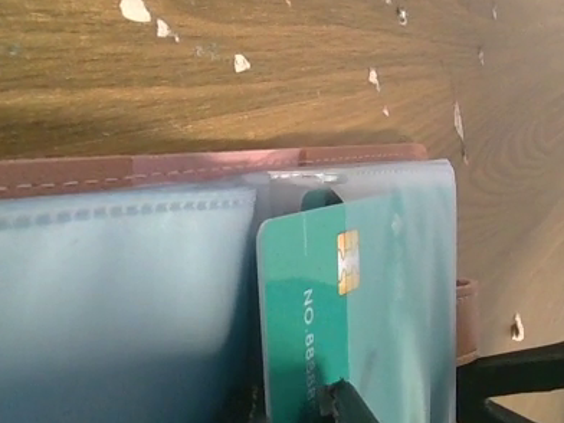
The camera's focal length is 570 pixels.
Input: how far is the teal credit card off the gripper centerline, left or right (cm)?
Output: Right: 0.6 centimetres
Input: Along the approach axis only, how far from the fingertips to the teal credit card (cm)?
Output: ~1.0 centimetres
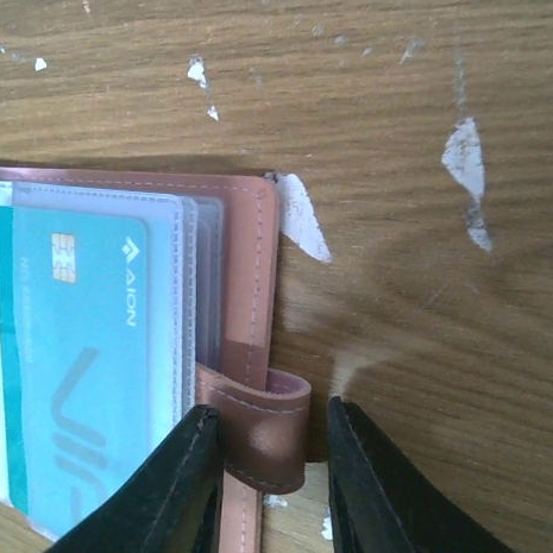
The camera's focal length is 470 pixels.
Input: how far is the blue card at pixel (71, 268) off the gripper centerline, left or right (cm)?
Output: Left: 4.5 centimetres
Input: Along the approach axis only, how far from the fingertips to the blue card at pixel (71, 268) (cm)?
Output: ~2.2 centimetres
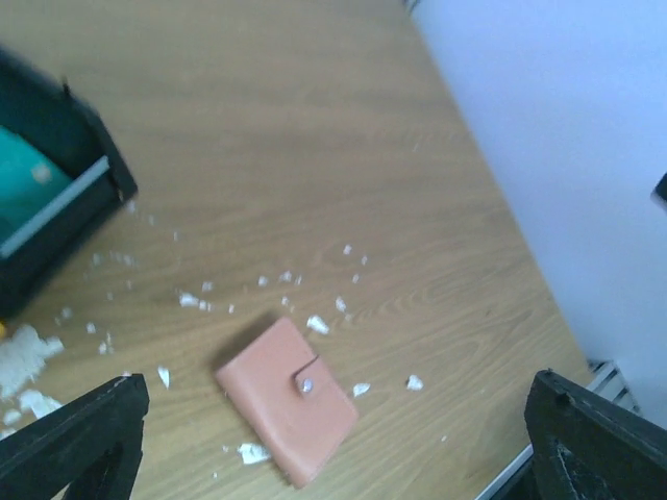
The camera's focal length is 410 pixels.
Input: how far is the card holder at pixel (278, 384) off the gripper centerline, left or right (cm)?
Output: Left: 4.1 centimetres
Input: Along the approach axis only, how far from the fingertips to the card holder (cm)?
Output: ~16.3 centimetres
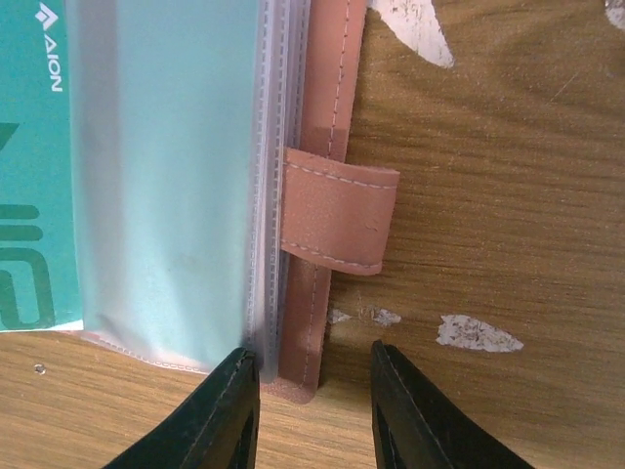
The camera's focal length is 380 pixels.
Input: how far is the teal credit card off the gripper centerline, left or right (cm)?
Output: Left: 7.3 centimetres
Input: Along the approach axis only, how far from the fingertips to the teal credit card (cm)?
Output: ~1.2 centimetres
